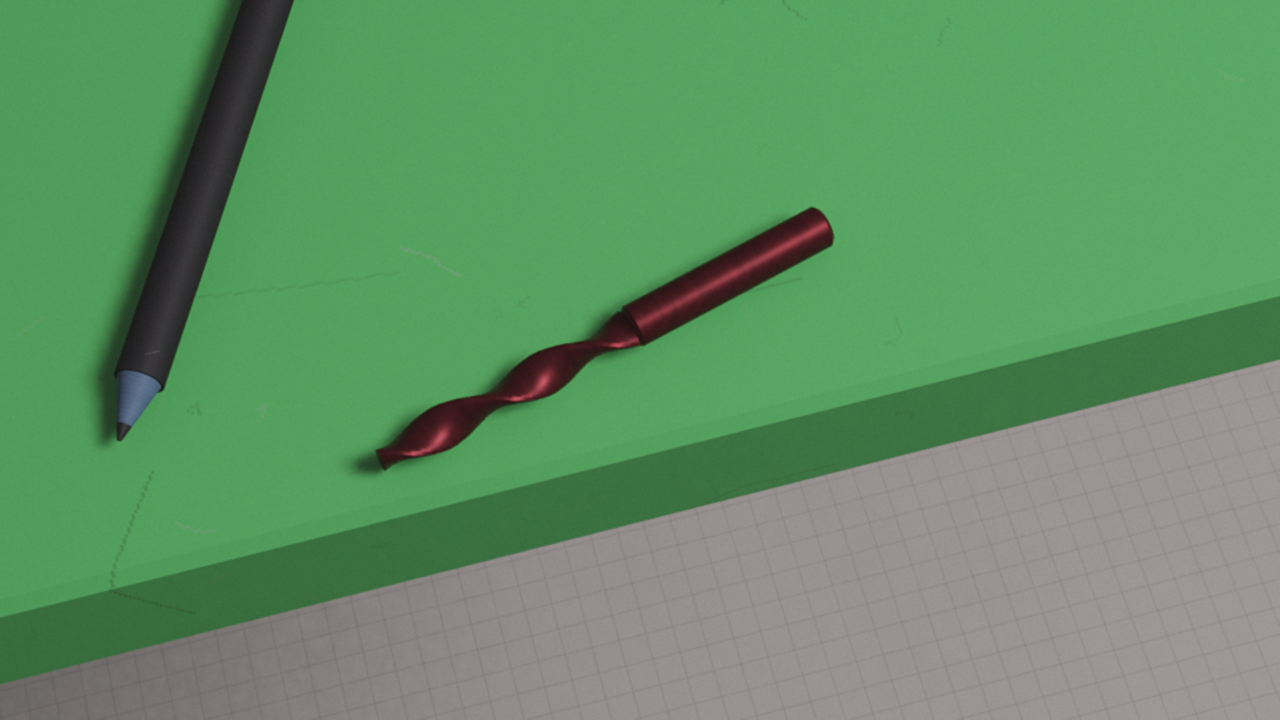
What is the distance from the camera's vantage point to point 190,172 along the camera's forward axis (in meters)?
0.40

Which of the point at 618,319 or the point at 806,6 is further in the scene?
the point at 806,6

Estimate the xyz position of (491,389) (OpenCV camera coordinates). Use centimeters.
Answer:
(-2.2, 0.4, 38.9)

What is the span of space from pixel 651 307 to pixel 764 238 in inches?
0.83

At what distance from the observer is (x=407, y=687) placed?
1201 millimetres

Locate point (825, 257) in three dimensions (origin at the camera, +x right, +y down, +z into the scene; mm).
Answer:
(29, -16, 401)

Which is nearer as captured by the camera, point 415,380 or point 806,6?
point 415,380

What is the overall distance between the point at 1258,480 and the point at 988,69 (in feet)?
2.83

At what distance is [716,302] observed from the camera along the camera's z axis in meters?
0.39

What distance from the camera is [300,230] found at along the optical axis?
40.5 centimetres

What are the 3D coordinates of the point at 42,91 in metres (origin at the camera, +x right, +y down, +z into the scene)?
(-0.097, -0.044, 0.418)

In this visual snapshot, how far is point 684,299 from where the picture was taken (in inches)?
15.40

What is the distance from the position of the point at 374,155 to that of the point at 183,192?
3.1 cm

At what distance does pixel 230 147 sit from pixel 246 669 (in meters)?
0.83

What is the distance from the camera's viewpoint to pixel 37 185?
1.345ft

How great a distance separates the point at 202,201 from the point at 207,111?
1.7 cm

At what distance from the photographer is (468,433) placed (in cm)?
38.7

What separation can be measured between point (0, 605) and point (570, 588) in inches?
33.29

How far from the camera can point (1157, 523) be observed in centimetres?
122.8

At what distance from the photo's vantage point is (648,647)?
120.7 centimetres
